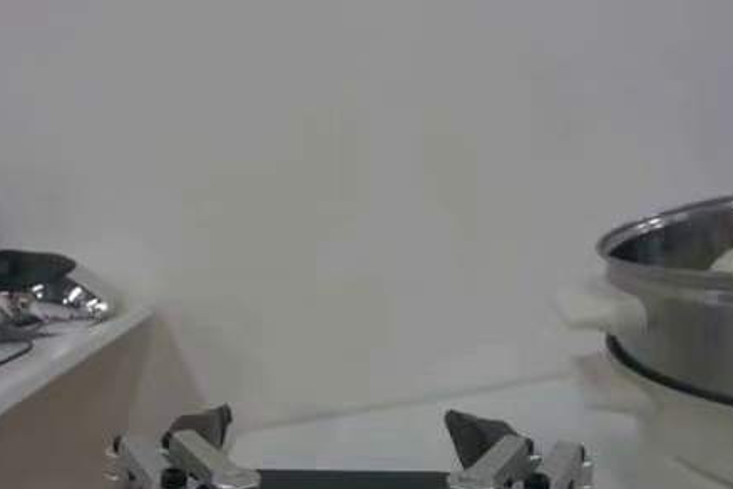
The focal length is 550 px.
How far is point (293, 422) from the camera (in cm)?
76.5
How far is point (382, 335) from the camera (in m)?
0.730
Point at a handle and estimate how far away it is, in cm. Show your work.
Pixel: (601, 307)
Edge pixels: (556, 297), (644, 313)
Apparent size = √((644 − 556)² + (313 − 297)²) = 89 px
Actual size ≈ 5.9 cm
Distance from the camera = focal length × actual size ÷ apparent size = 550 × 5.9 ÷ 89 = 36.5 cm
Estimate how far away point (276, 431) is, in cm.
75.2
